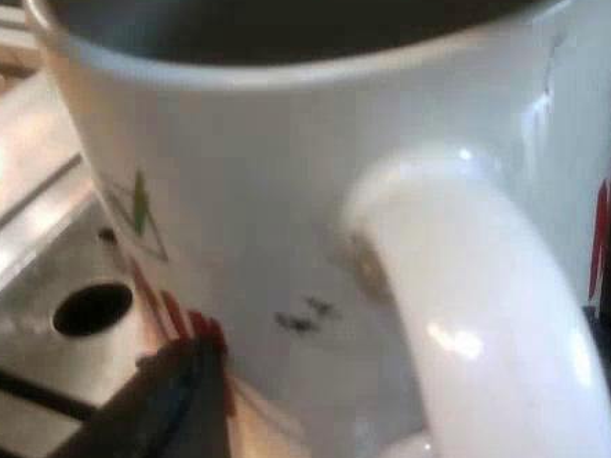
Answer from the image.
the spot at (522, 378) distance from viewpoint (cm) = 7.6
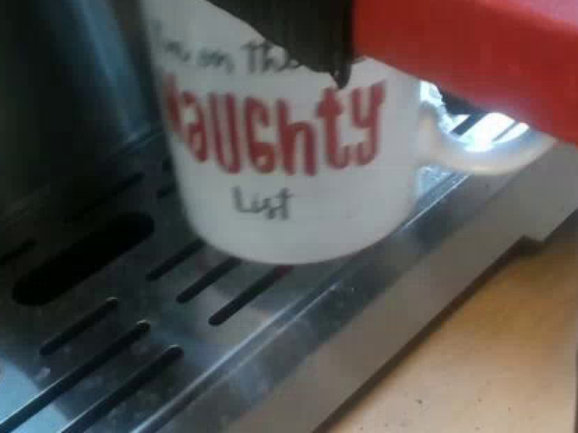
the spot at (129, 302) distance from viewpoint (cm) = 26.5
